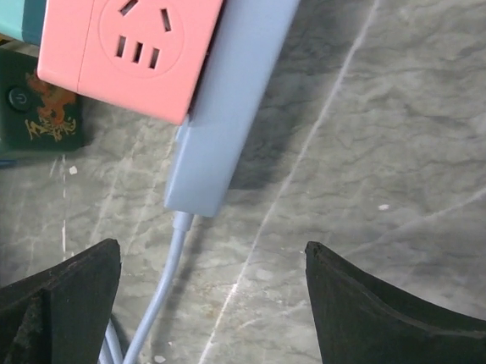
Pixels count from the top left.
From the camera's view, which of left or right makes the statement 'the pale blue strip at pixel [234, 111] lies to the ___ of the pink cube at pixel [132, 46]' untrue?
left
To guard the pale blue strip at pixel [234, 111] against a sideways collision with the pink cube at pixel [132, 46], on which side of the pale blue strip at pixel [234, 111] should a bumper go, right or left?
left
